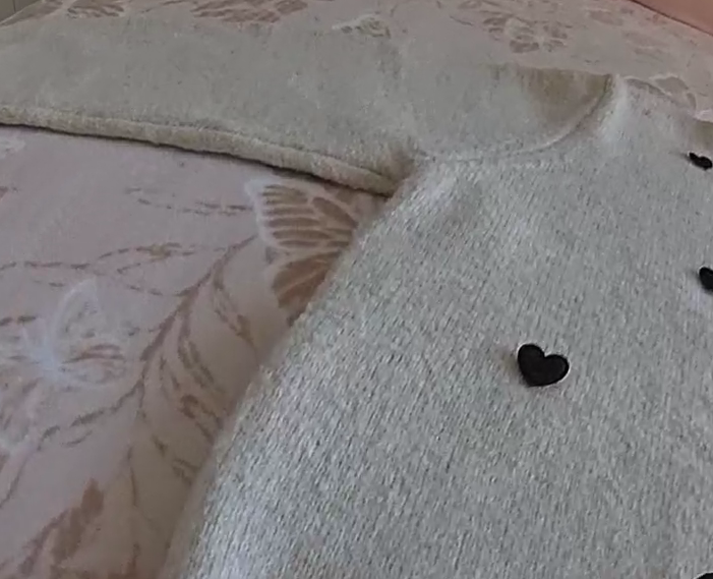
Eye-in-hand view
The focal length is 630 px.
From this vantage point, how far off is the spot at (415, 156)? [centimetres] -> 34.2 centimetres
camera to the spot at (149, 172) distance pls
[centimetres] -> 30.3 centimetres
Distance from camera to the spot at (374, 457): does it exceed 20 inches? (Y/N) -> N
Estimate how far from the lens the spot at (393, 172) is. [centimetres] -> 32.8 centimetres
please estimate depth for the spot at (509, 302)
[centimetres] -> 26.5 centimetres
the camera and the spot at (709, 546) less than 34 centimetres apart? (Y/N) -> Y
